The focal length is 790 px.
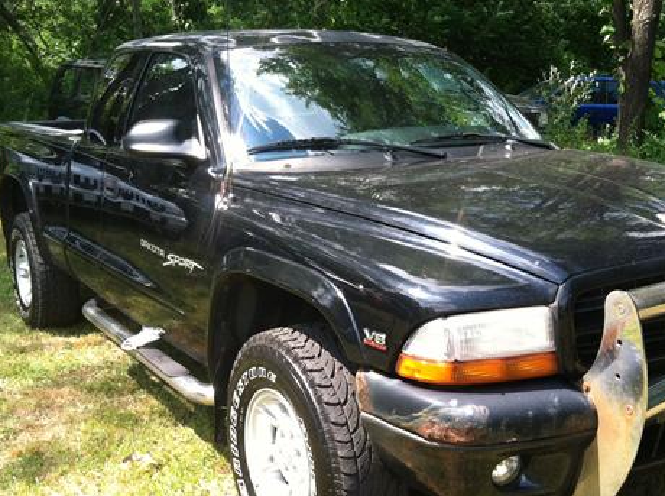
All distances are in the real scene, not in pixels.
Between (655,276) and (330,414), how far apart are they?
3.36 ft

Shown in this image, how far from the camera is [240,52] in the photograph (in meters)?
3.53

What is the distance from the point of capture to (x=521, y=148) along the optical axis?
11.6ft

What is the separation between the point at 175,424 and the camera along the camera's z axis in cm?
397

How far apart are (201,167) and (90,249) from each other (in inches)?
51.6

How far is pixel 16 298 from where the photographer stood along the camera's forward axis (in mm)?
5792

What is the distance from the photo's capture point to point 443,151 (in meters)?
3.27

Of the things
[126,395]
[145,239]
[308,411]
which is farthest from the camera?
[126,395]

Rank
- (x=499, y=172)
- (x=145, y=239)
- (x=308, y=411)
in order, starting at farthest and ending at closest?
1. (x=145, y=239)
2. (x=499, y=172)
3. (x=308, y=411)

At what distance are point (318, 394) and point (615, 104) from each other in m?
12.7

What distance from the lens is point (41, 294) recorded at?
17.2ft

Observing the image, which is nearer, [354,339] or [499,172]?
[354,339]

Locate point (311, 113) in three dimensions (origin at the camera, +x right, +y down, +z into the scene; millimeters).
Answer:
(-87, -562, 3311)

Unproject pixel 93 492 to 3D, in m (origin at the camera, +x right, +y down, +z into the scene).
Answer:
(-1.01, 1.04, 3.41)

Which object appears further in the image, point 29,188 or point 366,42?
point 29,188

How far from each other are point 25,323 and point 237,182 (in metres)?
3.27

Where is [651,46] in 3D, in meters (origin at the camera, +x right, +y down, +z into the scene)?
(3.27, -2.06, 8.02)

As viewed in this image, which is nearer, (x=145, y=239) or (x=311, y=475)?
(x=311, y=475)

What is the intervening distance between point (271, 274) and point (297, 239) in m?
0.15

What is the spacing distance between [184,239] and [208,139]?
0.42 meters

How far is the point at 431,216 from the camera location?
2412 mm

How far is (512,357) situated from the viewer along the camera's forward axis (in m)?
2.10

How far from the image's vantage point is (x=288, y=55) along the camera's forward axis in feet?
11.7
